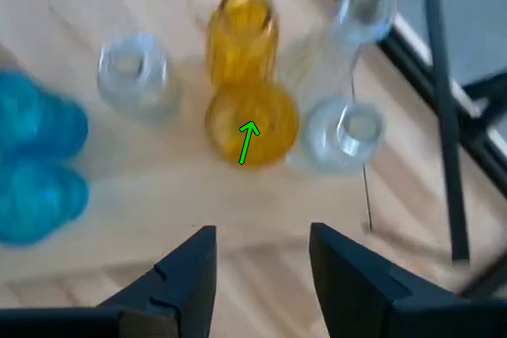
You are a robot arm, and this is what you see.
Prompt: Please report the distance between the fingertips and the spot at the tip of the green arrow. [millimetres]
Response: 139 mm.

